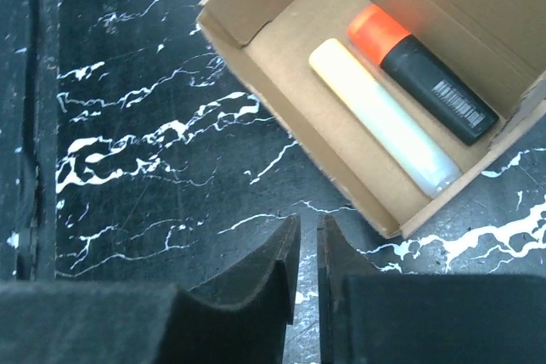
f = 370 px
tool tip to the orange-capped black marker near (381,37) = 0.14 metres
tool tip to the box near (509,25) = 0.12 metres
